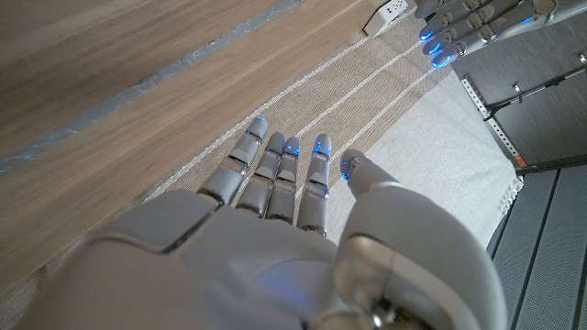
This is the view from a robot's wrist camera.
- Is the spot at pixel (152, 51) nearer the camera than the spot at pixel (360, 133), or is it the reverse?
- the spot at pixel (152, 51)
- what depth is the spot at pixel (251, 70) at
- 341 mm
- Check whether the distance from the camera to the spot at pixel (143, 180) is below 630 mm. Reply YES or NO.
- YES
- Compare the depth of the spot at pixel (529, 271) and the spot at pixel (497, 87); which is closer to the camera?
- the spot at pixel (529, 271)
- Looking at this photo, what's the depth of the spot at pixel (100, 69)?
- 161 mm
